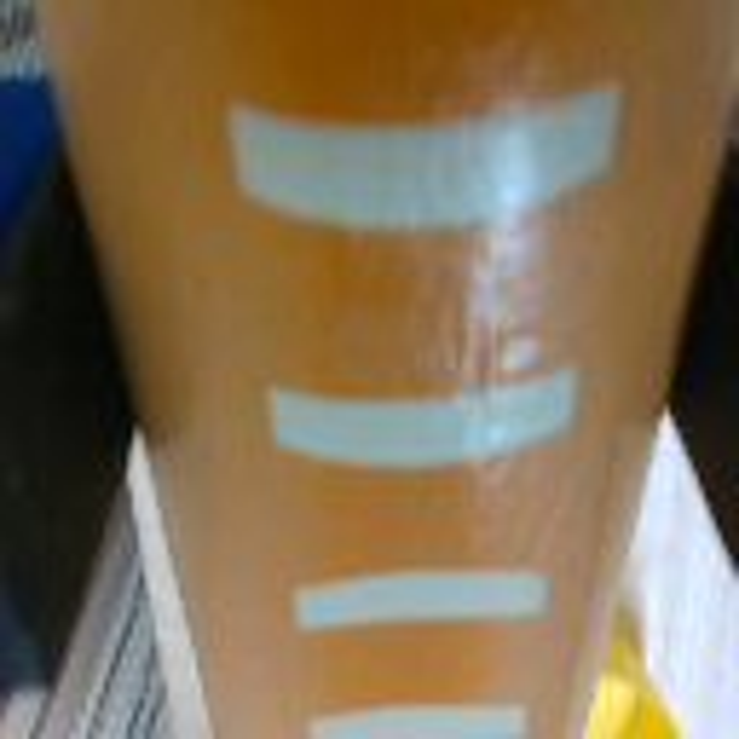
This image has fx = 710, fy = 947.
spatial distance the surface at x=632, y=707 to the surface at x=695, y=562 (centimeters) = 9.9
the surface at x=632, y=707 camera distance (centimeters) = 41.6
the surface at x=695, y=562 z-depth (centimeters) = 35.2
